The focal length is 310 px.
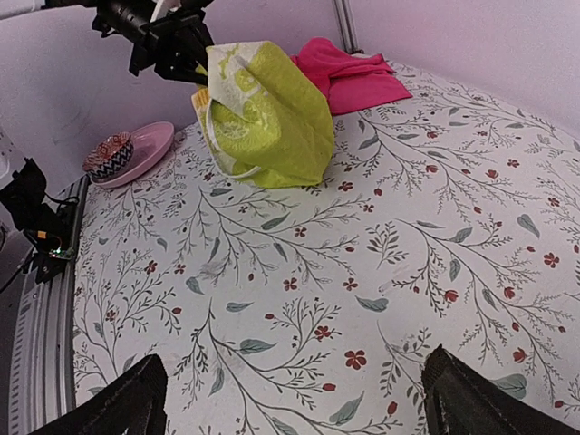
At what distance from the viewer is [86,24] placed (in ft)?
1.449

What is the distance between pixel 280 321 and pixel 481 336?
0.166 metres

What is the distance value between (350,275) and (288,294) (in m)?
0.058

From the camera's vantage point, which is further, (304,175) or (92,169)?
(92,169)

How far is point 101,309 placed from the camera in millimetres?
313

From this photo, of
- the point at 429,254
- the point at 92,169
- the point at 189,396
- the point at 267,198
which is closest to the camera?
the point at 189,396

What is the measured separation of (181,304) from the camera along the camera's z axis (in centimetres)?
29.2

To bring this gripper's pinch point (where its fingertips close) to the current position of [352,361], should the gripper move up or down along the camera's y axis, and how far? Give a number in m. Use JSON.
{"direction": "down", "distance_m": 0.057}

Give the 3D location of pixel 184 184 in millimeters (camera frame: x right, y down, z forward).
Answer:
(-162, -47, 447)

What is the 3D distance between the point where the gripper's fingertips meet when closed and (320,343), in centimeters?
14.8

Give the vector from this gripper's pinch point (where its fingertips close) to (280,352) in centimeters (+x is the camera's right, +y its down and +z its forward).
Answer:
(-1.0, 5.8, 14.0)

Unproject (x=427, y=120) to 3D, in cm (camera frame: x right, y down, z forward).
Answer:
(19.6, -13.7, 40.3)

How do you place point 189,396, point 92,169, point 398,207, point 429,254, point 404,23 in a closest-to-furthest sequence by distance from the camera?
point 189,396 → point 429,254 → point 398,207 → point 92,169 → point 404,23

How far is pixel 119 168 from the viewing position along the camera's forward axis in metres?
0.501

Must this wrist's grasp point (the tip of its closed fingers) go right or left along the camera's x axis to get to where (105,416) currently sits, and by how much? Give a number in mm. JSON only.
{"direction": "left", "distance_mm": 48}

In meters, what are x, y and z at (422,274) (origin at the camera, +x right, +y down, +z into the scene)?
(0.113, 0.051, 0.248)

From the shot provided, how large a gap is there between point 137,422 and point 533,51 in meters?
0.565

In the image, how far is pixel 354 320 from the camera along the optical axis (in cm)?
23.7

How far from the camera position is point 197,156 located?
501 millimetres

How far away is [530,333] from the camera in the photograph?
0.585 feet

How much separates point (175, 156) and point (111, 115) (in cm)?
22.6

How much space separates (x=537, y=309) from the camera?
0.618 feet

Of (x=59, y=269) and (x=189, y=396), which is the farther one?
(x=59, y=269)

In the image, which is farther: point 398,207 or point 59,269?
point 59,269

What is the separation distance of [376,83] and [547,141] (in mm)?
315

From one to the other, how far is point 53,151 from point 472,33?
34.50 inches

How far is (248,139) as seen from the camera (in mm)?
288
